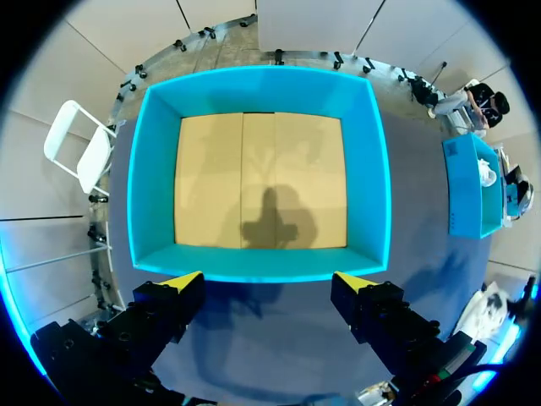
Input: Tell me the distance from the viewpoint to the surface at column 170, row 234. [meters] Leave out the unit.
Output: 0.322
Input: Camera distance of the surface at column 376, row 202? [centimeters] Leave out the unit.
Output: 23.1
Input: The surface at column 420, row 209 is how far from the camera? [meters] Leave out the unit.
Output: 0.345
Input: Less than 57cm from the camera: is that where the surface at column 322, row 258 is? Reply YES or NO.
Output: YES
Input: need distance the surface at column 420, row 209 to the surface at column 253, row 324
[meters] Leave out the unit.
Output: 0.506
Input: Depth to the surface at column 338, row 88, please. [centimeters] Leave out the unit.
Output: 23.4
